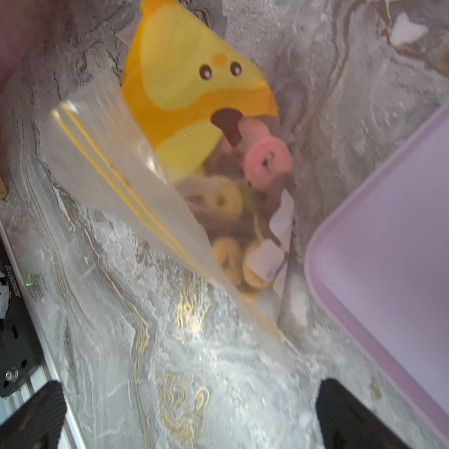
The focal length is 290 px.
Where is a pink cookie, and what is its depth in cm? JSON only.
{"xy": [267, 162], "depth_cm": 17.0}
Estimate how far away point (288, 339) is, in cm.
19.4
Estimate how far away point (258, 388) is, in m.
0.199
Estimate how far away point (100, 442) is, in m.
0.255
